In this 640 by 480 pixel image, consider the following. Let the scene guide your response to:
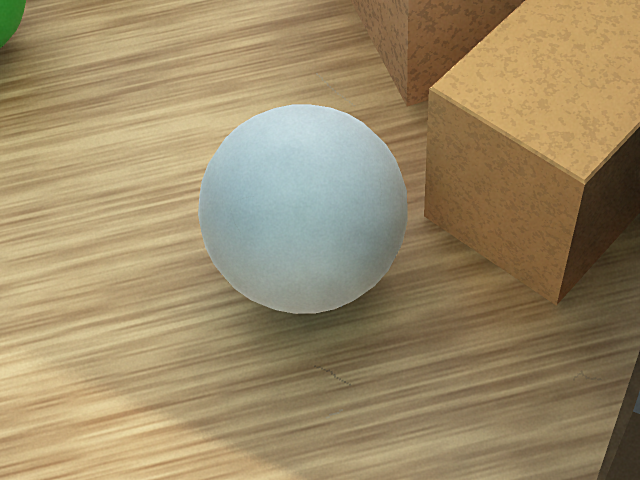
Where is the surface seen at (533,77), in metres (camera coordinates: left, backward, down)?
(-0.064, -0.339, -0.049)

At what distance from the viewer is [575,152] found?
322mm

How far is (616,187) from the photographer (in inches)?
13.63

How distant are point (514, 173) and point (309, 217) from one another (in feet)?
0.210

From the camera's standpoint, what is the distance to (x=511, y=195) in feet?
1.138

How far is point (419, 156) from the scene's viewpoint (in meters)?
0.411

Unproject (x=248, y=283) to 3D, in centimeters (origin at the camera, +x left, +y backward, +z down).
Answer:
(2.2, -34.2, 1.3)

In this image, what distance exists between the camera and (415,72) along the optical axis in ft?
1.344

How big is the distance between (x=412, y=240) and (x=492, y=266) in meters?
0.029

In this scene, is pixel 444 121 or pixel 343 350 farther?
pixel 343 350

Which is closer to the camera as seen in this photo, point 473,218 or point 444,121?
point 444,121

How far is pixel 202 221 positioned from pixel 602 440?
140 mm

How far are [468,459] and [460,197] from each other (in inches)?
3.34

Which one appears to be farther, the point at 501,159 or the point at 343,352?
the point at 343,352

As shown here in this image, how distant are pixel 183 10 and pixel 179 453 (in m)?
0.194

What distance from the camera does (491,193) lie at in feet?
1.162

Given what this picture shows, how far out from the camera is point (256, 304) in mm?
380

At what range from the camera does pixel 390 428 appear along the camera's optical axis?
0.352 m

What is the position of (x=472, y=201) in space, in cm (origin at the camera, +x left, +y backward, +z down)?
(-5.0, -36.5, -1.3)

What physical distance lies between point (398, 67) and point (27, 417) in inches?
7.15

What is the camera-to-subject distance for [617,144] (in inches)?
12.72
